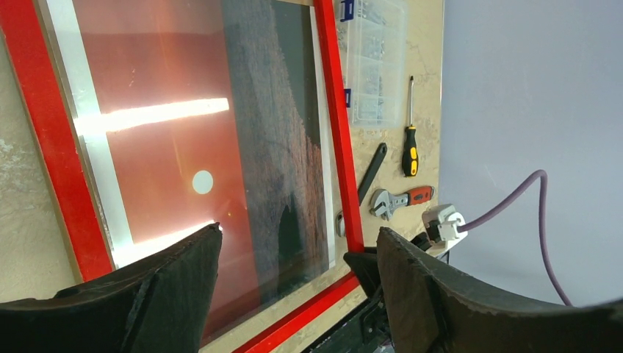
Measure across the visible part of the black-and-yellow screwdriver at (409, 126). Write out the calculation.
Actual span ≈ 19.5 cm
Opposite edges: (409, 78), (409, 176)
Apparent span = 176 − 78 = 98 px
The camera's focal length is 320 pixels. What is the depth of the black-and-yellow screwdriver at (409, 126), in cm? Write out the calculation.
Distance from the camera = focal length × actual span / apparent span = 320 × 19.5 / 98 = 63.7 cm
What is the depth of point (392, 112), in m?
0.517
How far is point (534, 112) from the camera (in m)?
0.667
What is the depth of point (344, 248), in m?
0.554
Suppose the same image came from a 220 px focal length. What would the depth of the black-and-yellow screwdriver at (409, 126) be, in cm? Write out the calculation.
Distance from the camera = focal length × actual span / apparent span = 220 × 19.5 / 98 = 43.8 cm
